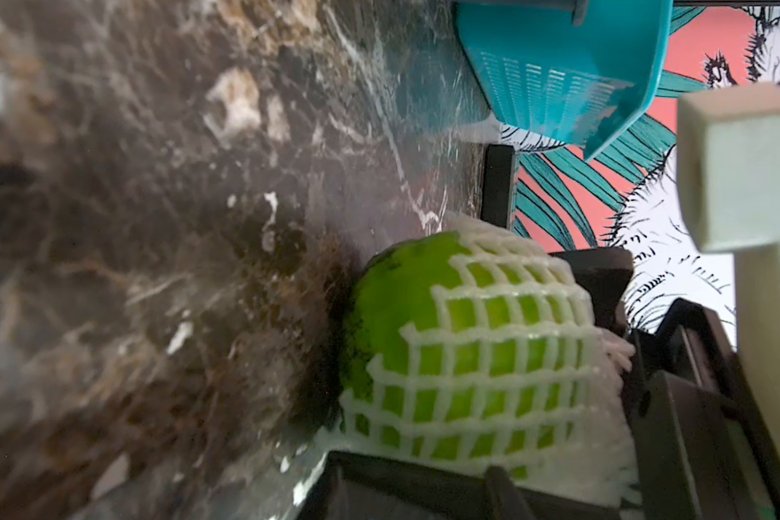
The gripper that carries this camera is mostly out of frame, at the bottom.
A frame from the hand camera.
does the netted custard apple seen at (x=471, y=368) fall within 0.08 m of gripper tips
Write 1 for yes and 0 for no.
1
